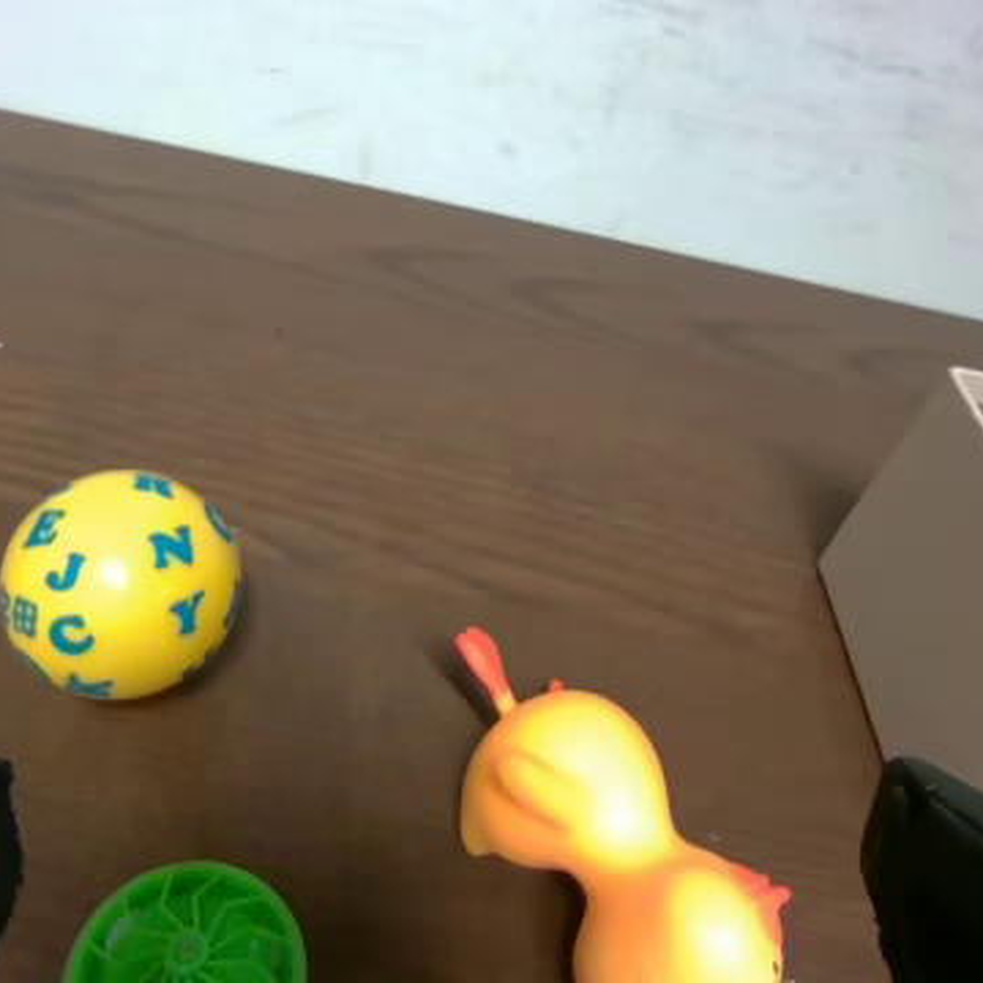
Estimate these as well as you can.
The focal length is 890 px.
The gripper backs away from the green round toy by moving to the right.
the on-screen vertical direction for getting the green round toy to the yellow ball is up
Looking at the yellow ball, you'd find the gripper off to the right in this shot.
